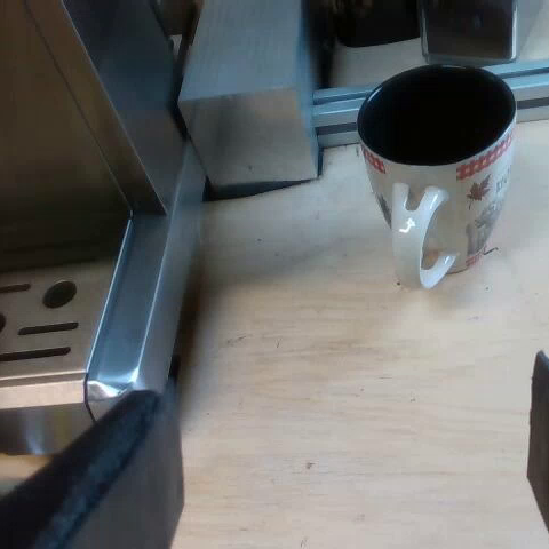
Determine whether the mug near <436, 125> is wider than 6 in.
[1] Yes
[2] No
[2] No
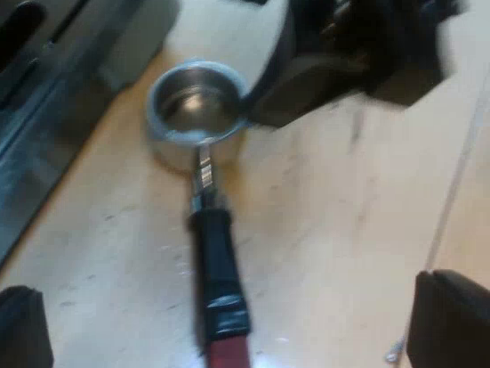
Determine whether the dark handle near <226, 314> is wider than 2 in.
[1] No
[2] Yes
[1] No
